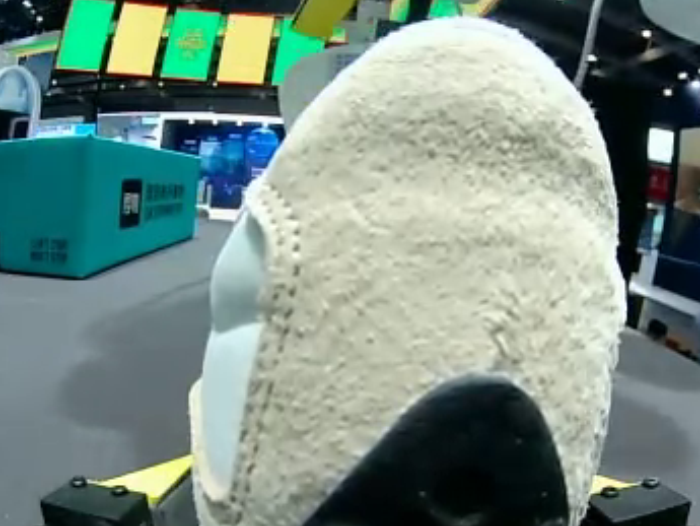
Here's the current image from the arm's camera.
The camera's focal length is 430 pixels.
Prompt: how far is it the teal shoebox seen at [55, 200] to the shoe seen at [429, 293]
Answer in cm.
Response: 43

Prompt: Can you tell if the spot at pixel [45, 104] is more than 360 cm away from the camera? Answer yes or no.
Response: Yes.

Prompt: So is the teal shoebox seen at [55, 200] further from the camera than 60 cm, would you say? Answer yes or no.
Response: No.

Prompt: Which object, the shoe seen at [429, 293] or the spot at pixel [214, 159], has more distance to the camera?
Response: spot at pixel [214, 159]

